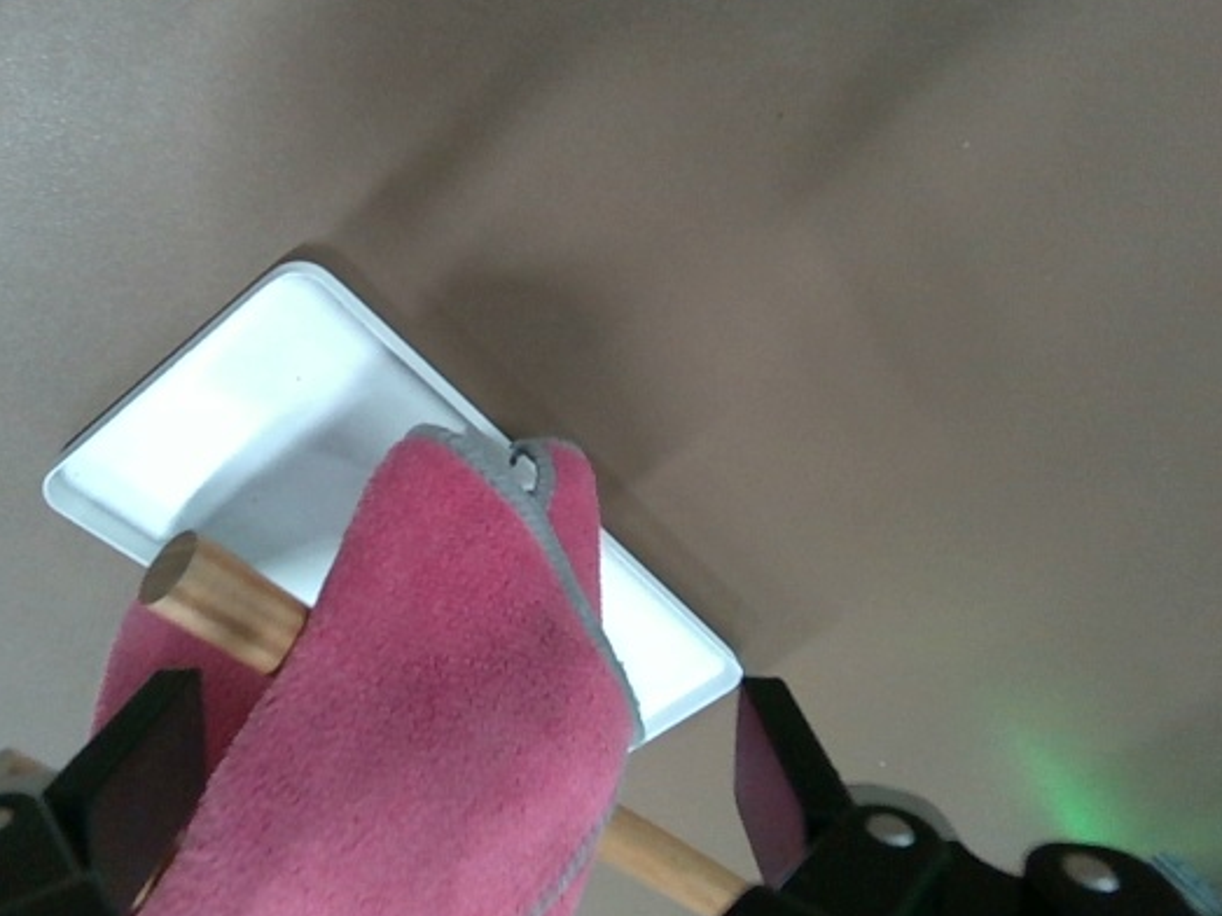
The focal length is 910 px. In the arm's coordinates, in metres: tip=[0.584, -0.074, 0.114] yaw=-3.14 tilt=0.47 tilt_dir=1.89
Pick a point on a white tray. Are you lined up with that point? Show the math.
White tray: pixel (248, 445)
Where the gripper would land: (460, 648)
Error right in the image ≈ -0.052 m
Error up in the image ≈ -0.009 m (measured parallel to the ground, though from here the point appears above the landing spot)
Image right, in the arm's axes = (cos(yaw), sin(yaw)) = (cos(-3.14), sin(-3.14)) = (-1.000, -0.002)
Image up, in the arm's axes = (-sin(yaw), cos(yaw)) = (0.002, -1.000)
Move = error right × image right + error up × image up = -0.052 × (-1.000, -0.002) + (-0.009) × (0.002, -1.000) = (0.052, 0.009) m
Goal = tip + move = (0.584, -0.074) + (0.052, 0.009) = (0.636, -0.065) m
Distance to move = √(0.052² + 0.009²) = 0.053 m
Lined up (within 0.02 m)? 0.053 ≥ 0.02, so no
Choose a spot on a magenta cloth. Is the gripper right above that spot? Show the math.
Magenta cloth: pixel (419, 779)
Where the gripper would land: (460, 648)
Error right in the image ≈ -0.011 m
Error up in the image ≈ -0.017 m
Image right, in the arm's axes = (cos(yaw), sin(yaw)) = (cos(-3.14), sin(-3.14)) = (-1.000, -0.002)
Image up, in the arm's axes = (-sin(yaw), cos(yaw)) = (0.002, -1.000)
Move = error right × image right + error up × image up = -0.011 × (-1.000, -0.002) + (-0.017) × (0.002, -1.000) = (0.011, 0.017) m
Goal = tip + move = (0.584, -0.074) + (0.011, 0.017) = (0.595, -0.057) m
Distance to move = √(0.011² + 0.017²) = 0.02025 m
Lined up (within 0.02 m)? 0.02025 ≥ 0.02, so no
